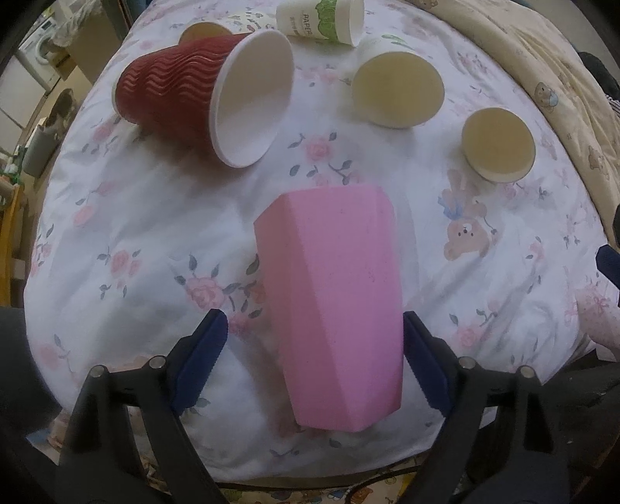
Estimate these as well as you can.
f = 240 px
Input: How far into the scene is point <338, 112>, counting from the camera?
Output: ~16.9 centimeters
Input: What is the depth separation between point <245, 328> and point <323, 72>, the farther of the two?
Output: ~5.5 centimeters
Input: Range to point <310, 370>?
Output: ~8.0 centimeters
Input: i need the depth for point <392, 241>
Output: ~9.3 centimeters
Input: What's the depth to point <439, 176>?
Output: ~16.4 centimeters
Input: Give the depth of point <362, 121> relative to the camera.
Output: ~16.9 centimeters
Input: Please compute the straight-line distance between point <362, 121> and point <245, 328>.
Output: ~17.1 centimeters
